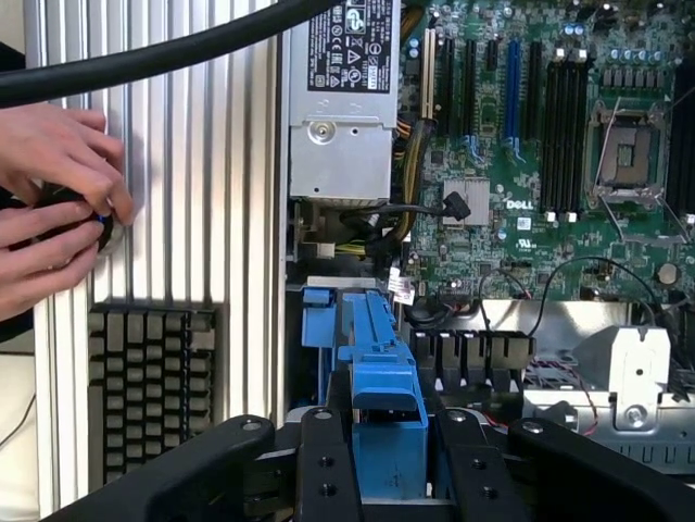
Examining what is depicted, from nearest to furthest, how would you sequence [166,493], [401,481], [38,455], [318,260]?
[166,493], [401,481], [318,260], [38,455]

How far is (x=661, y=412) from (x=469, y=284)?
189 mm

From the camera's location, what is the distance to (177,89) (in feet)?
1.39

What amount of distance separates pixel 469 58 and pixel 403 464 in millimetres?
390

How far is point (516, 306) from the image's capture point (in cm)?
43.4

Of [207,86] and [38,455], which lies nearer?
[207,86]

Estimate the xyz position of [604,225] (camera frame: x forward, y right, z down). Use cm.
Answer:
(42.0, 25.5, -4.0)

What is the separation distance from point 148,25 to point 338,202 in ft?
0.97

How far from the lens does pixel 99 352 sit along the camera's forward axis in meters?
0.41

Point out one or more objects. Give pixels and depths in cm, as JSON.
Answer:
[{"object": "keyboard", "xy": [141, 381], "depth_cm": 41.5}]

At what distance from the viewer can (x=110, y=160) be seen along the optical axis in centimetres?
40.4

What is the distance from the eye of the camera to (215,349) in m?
0.44

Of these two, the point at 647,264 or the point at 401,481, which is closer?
the point at 401,481

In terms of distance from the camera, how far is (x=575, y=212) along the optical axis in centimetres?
40.3

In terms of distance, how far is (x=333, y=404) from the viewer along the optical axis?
120 mm

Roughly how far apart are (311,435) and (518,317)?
384 mm

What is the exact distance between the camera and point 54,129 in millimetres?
362

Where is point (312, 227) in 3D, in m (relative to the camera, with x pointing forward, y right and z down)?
(0.322, -0.026, -0.028)
